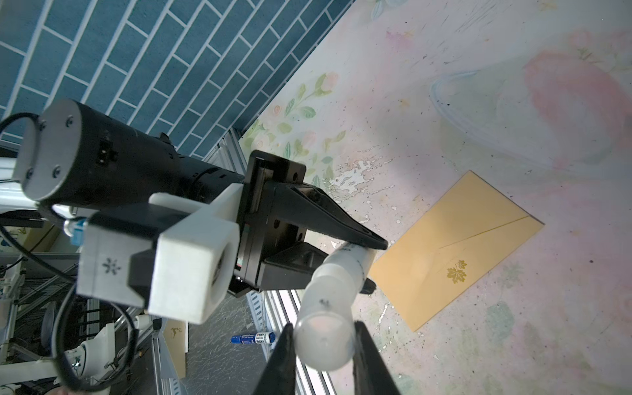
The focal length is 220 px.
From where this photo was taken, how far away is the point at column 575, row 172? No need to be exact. The camera is 28 cm from the point at column 575, row 172.
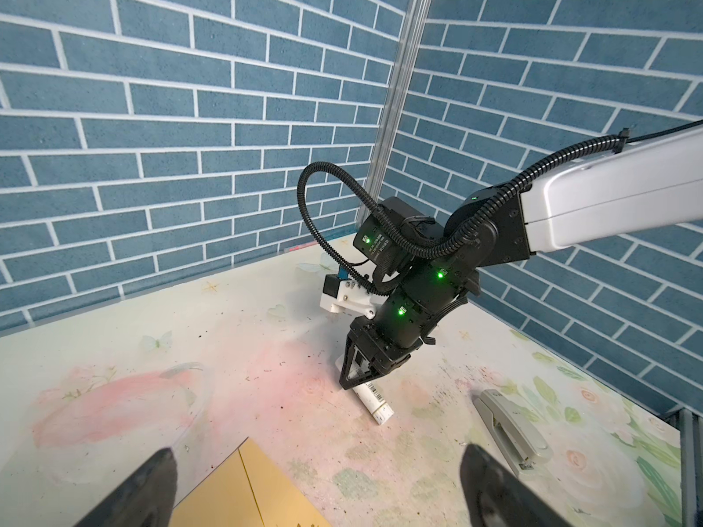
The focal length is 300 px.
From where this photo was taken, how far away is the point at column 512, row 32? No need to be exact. The camera is 61 cm from the point at column 512, row 32.
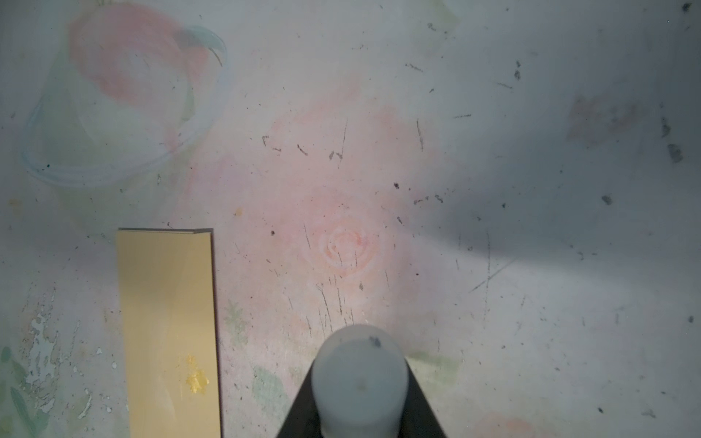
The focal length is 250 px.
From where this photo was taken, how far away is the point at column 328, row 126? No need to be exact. The camera is 17 cm from the point at column 328, row 126.
